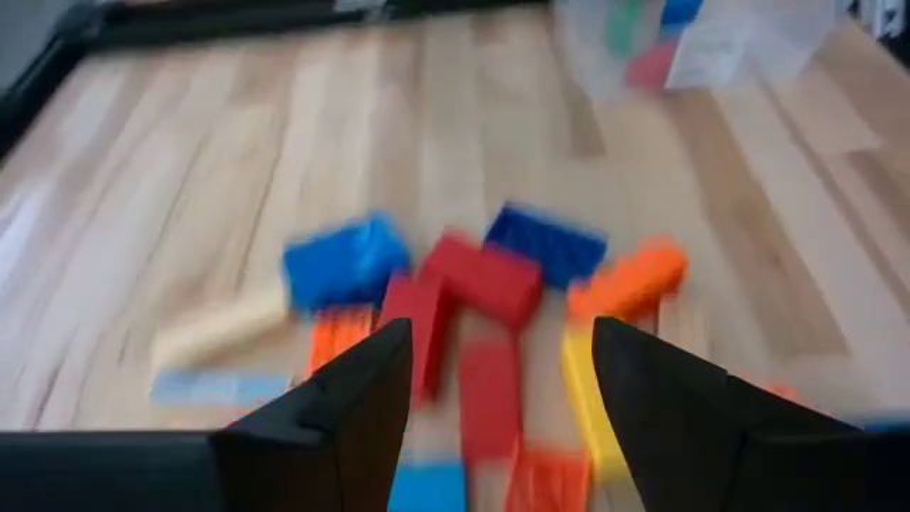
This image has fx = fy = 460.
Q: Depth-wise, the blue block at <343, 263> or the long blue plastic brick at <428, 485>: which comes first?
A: long blue plastic brick
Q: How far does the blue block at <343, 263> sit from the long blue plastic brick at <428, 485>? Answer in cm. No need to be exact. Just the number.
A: 12
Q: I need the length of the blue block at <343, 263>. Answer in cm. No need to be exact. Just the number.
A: 7
